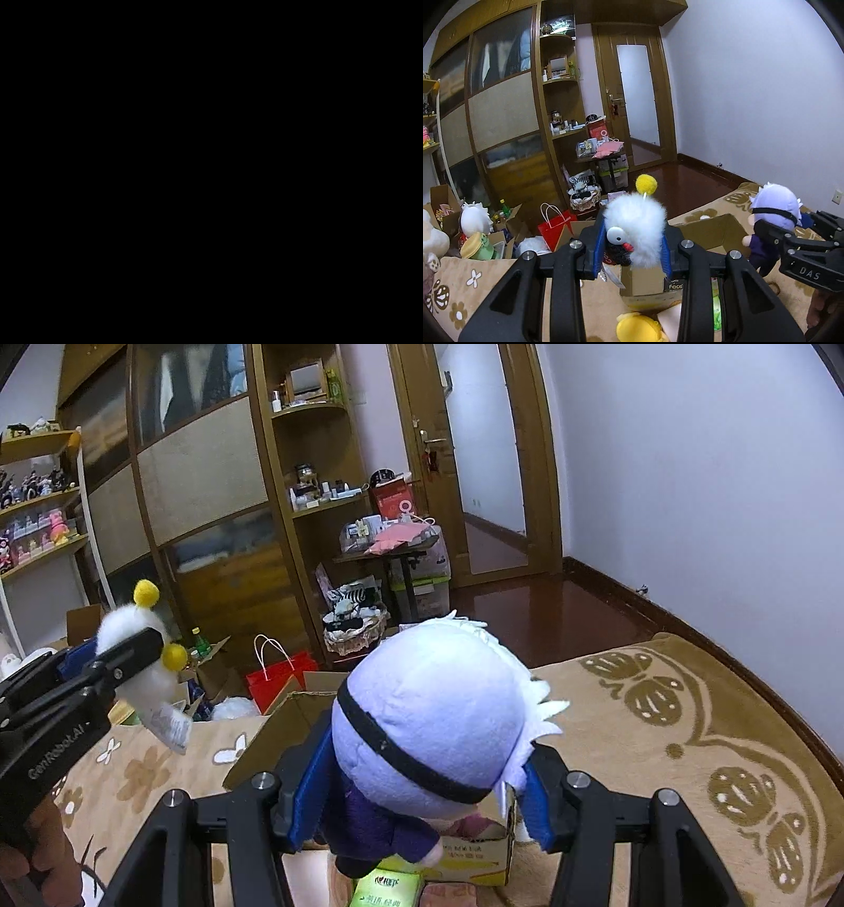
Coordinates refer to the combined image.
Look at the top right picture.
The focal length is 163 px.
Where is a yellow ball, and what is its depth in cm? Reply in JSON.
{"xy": [646, 183], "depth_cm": 11.1}
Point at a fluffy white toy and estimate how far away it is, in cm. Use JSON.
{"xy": [636, 231], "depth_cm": 8.8}
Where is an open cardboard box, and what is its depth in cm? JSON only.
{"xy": [712, 231], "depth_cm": 31.5}
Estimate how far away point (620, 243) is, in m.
0.088
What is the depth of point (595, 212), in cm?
121.3
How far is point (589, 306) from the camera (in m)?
0.248
